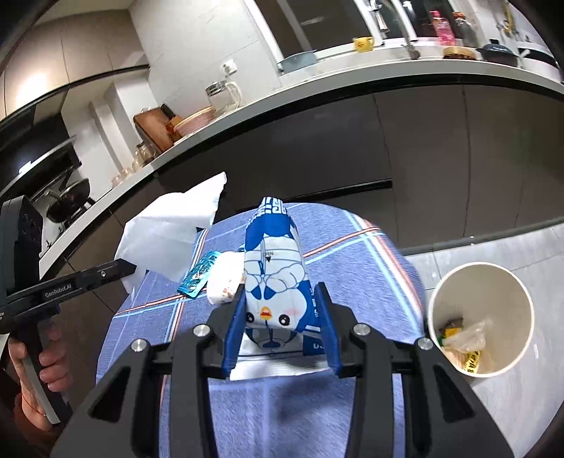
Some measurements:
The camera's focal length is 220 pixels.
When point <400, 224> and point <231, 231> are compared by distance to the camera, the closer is point <231, 231>.
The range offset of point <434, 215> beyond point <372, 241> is 18.0 in.
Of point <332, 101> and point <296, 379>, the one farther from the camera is point <332, 101>.
